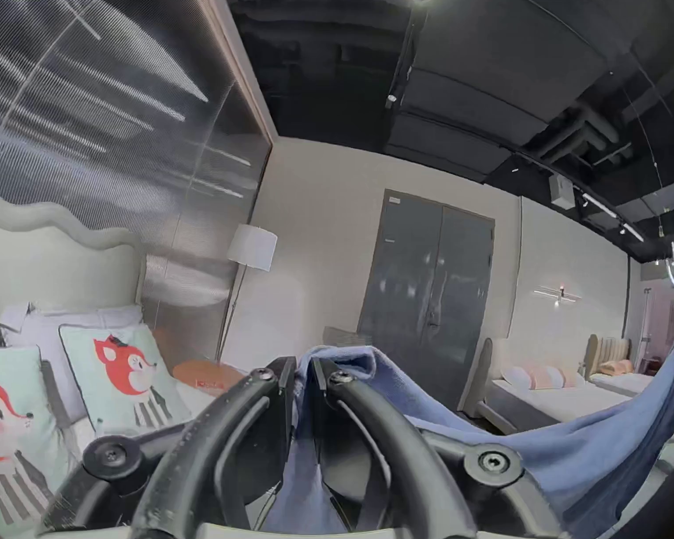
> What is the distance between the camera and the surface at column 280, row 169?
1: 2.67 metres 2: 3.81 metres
1
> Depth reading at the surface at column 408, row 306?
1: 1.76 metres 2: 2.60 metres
2
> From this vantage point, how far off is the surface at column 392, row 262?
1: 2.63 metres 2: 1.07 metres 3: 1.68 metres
1
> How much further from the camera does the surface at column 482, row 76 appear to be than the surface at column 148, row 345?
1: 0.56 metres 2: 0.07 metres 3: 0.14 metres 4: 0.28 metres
1
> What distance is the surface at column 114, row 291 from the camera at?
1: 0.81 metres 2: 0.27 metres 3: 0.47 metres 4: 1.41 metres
1
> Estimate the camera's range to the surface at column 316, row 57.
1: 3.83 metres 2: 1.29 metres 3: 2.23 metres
3
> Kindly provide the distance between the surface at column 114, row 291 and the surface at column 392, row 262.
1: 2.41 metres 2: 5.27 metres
1
